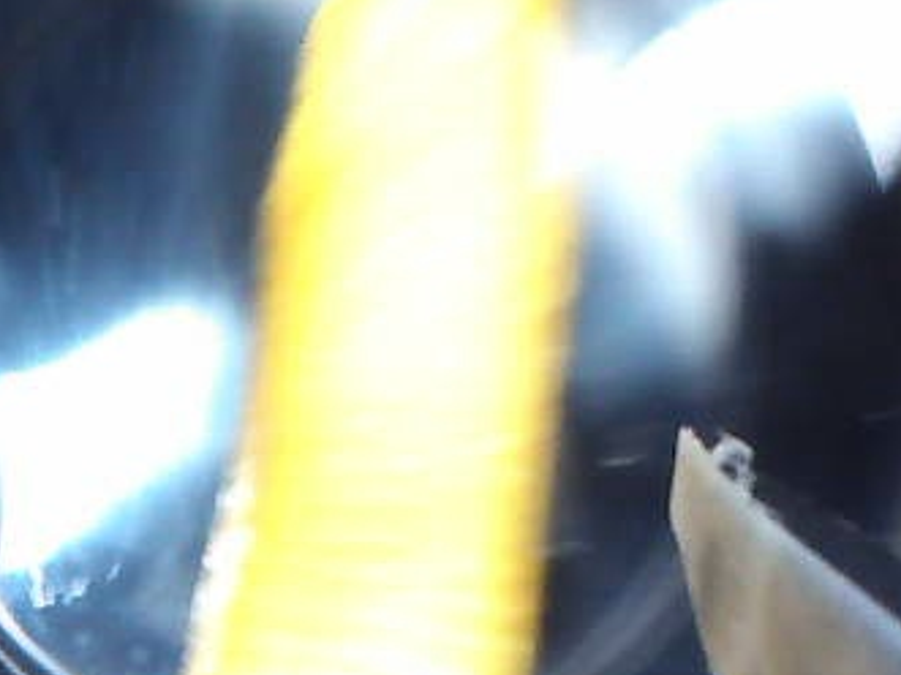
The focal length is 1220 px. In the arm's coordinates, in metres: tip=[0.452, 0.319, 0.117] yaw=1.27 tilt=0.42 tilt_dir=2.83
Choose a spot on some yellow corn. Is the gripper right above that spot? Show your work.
Yellow corn: pixel (398, 404)
Spot straight below the gripper: (362, 461)
Gap right in the image ~ 0.004 m
Gap up in the image ~ 0.007 m
Image right, in the arm's axes = (cos(yaw), sin(yaw)) = (cos(1.27), sin(1.27)) = (0.296, 0.955)
Image up, in the arm's axes = (-sin(yaw), cos(yaw)) = (-0.955, 0.296)
Move = gap right * image right + gap up * image up = 0.004 * (0.296, 0.955) + 0.007 * (-0.955, 0.296) = (-0.006, 0.006) m
Target = tip + move = (0.452, 0.319) + (-0.006, 0.006) = (0.446, 0.325) m
Distance to move = sqrt((-0.006)**2 + 0.006**2) = 0.008 m
Lined up (within 0.02 m)? 0.008 < 0.02, so yes
